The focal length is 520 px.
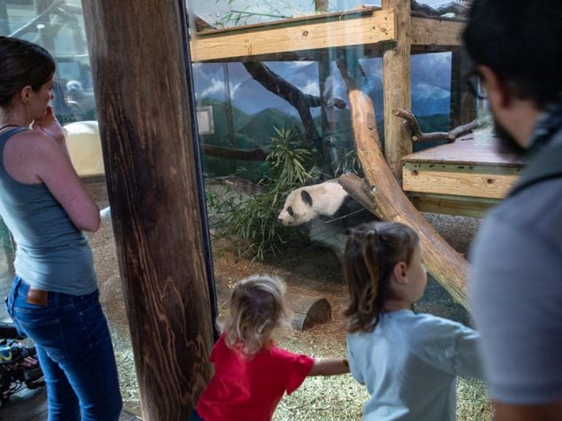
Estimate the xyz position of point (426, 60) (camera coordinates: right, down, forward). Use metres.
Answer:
(0.47, -0.48, 1.68)

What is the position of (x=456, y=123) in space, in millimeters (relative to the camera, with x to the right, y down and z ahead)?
(554, -276, 1648)

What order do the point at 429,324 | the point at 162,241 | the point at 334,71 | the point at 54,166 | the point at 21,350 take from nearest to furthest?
the point at 429,324 < the point at 54,166 < the point at 162,241 < the point at 334,71 < the point at 21,350

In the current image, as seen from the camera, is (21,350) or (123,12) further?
(21,350)

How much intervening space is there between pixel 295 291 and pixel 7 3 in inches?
90.0

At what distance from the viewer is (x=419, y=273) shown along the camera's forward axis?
3.44 ft

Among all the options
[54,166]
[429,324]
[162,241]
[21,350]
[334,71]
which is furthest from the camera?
[21,350]

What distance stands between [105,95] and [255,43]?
0.81 m

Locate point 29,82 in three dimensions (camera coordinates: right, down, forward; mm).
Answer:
(-642, -328, 1325)

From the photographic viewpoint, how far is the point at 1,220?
3.20 metres

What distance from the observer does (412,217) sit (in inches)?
80.0

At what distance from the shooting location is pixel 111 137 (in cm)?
149

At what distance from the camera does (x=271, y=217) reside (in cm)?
225

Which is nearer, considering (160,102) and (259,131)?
(160,102)

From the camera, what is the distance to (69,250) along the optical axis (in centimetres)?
140

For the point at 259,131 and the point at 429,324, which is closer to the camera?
the point at 429,324

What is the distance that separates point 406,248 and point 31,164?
0.93m

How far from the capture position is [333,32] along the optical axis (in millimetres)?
2007

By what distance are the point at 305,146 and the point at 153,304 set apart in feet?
2.99

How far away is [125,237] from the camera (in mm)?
1558

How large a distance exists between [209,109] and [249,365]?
3.41ft

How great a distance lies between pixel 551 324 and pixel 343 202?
1.68m

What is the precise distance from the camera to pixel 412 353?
1.00 meters
